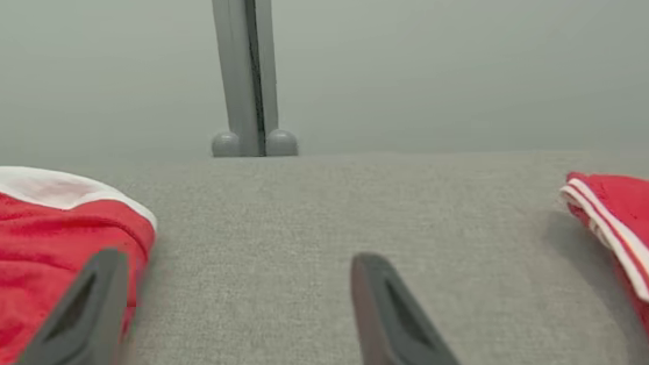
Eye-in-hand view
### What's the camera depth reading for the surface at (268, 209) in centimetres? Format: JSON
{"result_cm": 35.6}

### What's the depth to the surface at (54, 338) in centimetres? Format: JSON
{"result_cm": 7.6}

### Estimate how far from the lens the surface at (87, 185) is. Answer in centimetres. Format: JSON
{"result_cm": 29.4}

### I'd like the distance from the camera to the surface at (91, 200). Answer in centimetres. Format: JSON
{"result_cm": 28.9}

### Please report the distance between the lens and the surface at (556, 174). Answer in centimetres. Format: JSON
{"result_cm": 38.9}

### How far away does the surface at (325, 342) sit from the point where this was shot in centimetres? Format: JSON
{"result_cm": 25.6}

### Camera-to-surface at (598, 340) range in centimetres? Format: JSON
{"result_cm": 26.1}

